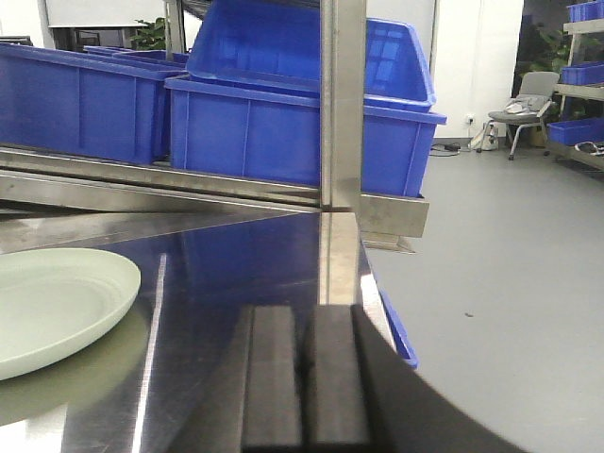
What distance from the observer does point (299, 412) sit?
82mm

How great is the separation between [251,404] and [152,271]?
0.482 m

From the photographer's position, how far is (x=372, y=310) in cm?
44.6

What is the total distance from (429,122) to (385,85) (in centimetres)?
33.3

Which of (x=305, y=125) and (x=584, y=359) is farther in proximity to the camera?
(x=584, y=359)

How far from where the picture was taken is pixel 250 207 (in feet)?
2.497

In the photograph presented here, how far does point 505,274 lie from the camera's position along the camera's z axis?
1.973 meters

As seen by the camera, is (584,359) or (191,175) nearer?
(191,175)

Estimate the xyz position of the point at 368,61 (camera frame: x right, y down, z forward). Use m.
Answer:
(0.149, -0.329, 1.039)

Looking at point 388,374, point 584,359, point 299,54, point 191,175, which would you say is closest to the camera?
point 388,374

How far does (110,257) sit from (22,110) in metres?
0.492

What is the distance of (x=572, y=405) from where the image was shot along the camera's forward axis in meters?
1.257

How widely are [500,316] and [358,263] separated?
1326 mm

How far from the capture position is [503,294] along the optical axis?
1.805 meters

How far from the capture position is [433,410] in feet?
0.244

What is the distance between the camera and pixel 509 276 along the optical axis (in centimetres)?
195.2

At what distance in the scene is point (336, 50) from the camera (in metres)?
0.668

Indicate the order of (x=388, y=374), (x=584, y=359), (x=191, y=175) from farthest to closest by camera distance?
(x=584, y=359) > (x=191, y=175) > (x=388, y=374)

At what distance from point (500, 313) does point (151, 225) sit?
4.616 feet

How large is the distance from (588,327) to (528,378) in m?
0.416

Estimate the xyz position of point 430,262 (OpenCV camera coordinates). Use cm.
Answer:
(58.7, 23.7, 212.7)

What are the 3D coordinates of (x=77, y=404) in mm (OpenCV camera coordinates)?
(-155, 135, 329)
